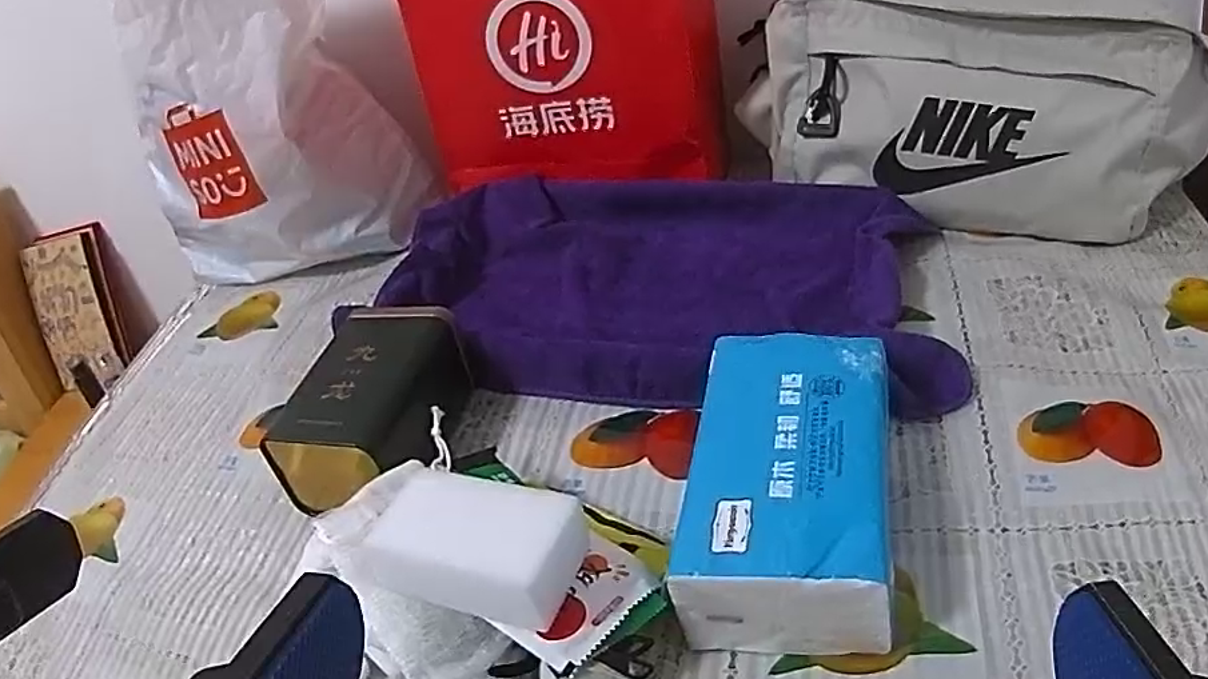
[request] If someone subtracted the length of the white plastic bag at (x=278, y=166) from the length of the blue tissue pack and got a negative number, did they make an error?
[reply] No
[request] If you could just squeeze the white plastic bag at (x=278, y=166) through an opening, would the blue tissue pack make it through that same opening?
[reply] Yes
